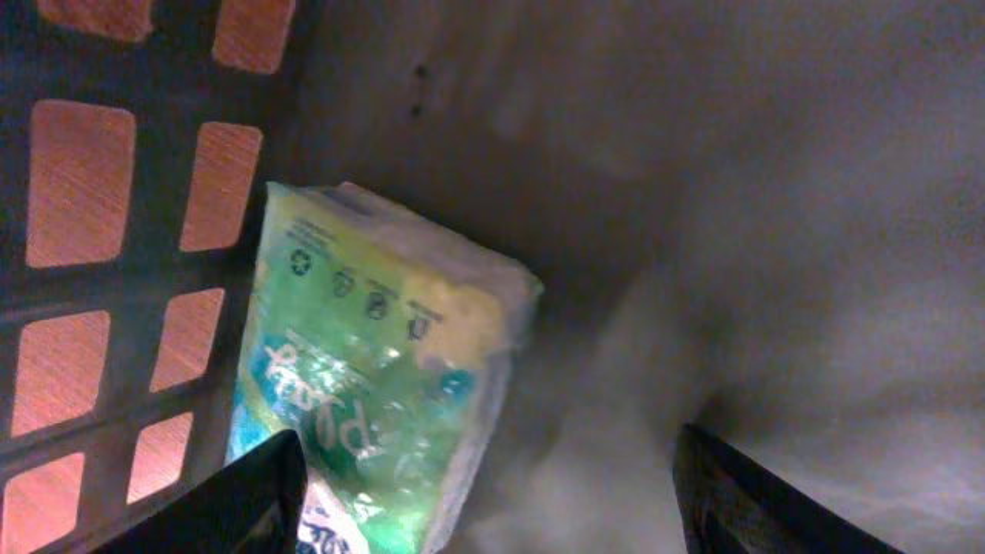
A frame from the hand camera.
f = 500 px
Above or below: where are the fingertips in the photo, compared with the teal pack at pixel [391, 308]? below
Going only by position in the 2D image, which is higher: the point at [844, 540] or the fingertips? the fingertips
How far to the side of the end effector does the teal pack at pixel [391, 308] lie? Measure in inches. left 0.6 inches
